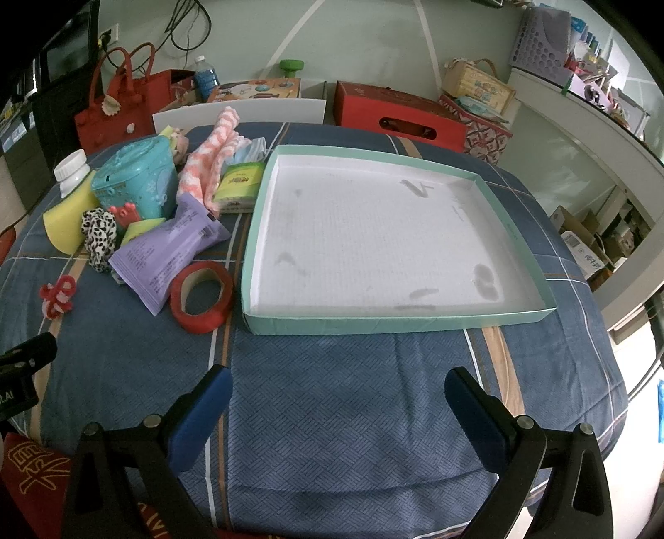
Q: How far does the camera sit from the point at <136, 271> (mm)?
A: Roughly 156mm from the viewpoint.
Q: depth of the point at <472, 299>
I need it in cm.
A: That's 21.7cm.
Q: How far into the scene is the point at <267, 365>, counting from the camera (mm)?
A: Maybe 163mm.
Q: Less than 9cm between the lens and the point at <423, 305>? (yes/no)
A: No.
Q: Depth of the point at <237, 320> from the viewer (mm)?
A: Depth: 178mm.
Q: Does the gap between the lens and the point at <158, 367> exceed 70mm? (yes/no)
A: Yes.
